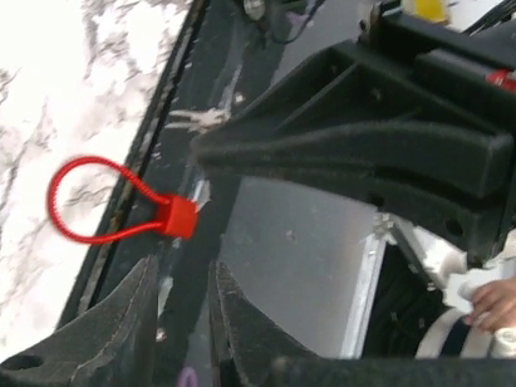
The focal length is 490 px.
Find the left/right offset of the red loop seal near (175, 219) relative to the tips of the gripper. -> 0.7 inches to the left
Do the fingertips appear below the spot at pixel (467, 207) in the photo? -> yes
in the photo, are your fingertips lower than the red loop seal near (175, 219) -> yes
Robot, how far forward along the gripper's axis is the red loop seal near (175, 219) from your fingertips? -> 7.0 inches
